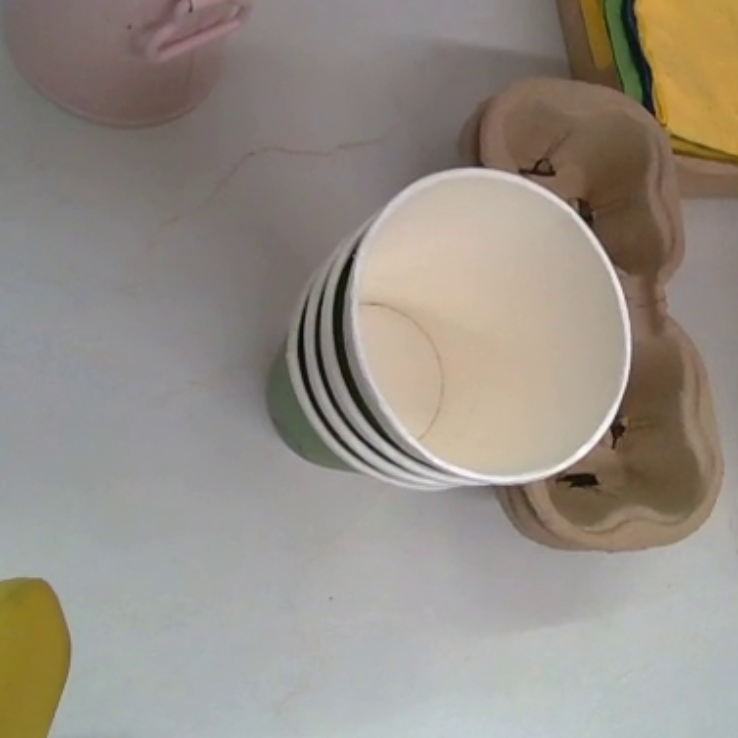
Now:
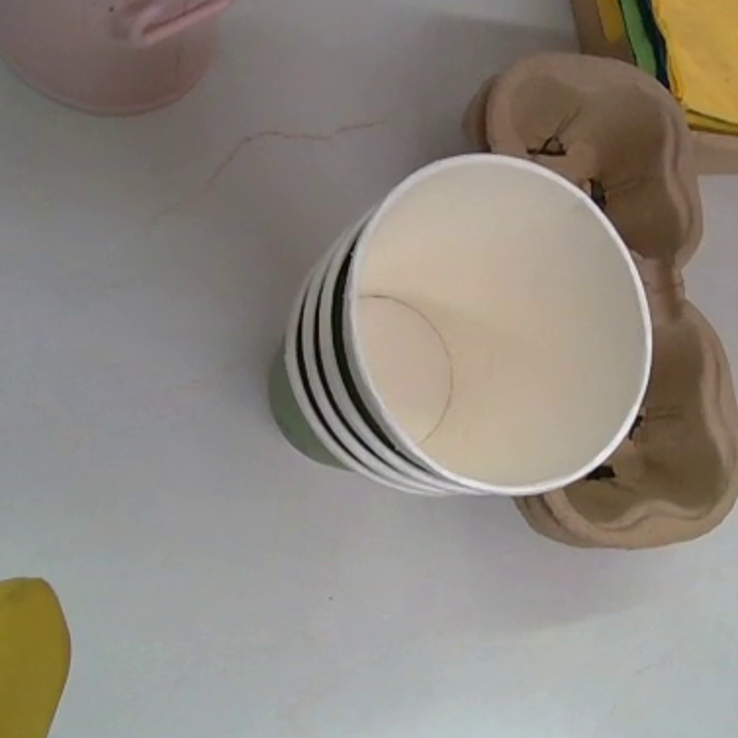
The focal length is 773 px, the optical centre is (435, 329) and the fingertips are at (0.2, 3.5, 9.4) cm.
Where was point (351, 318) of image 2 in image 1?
[352, 316]
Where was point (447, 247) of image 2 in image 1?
[441, 256]
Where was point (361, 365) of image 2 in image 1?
[361, 362]
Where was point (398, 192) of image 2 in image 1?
[397, 201]
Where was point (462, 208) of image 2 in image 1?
[457, 218]
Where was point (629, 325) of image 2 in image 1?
[610, 332]
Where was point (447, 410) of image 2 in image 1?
[439, 411]
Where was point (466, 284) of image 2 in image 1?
[459, 293]
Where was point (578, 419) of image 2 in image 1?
[564, 418]
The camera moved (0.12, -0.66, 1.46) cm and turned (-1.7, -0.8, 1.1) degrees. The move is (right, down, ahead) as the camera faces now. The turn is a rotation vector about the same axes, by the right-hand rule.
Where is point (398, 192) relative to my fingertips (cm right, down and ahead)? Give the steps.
Match in image 1: (397, 201)
Lens distortion: small
Without the rotation = (397, 201) rotated by (1.7, 0.8, -1.1) degrees = (405, 178)
Shift in y = 178 - 192 = -14 px
Pixels from centre = 178 - 329 = -151 px
Depth = (focal length · move down - pixels from centre · move ahead) / shift = (773 · (-0.66) - (-151) · 1.46) / (-14) = (-510.18 - (-220.46)) / (-14) = -289.72 / (-14) = 20.7 cm
Right of the camera = (x - centre x) · depth / focal length = (398 - 435) · 20.7 / 773 = -1.0 cm
Down from the camera = (y - centre y) · depth / focal length = (192 - 329) · 20.7 / 773 = -3.7 cm
From the fingertips = (right, down, depth) - fingertips = (-1.0, -3.7, 20.7) - (0.2, 3.5, 9.4) = (-1.2, -7.2, 11.3) cm
Between the fingers? no
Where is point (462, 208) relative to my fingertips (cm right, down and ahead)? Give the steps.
Match in image 1: (457, 218)
Lens distortion: small
Without the rotation = (457, 218) rotated by (1.7, 0.8, -1.1) degrees = (466, 194)
Shift in y = 194 - 208 = -14 px
Pixels from centre = 194 - 329 = -135 px
Depth = (focal length · move down - pixels from centre · move ahead) / shift = (773 · (-0.66) - (-135) · 1.46) / (-14) = (-510.18 - (-197.1)) / (-14) = -313.08 / (-14) = 22.4 cm
Right of the camera = (x - centre x) · depth / focal length = (462 - 435) · 22.4 / 773 = 0.8 cm
Down from the camera = (y - centre y) · depth / focal length = (208 - 329) · 22.4 / 773 = -3.5 cm
From the fingertips = (right, down, depth) - fingertips = (0.8, -3.5, 22.4) - (0.2, 3.5, 9.4) = (0.6, -7.0, 13.0) cm
Between the fingers? no
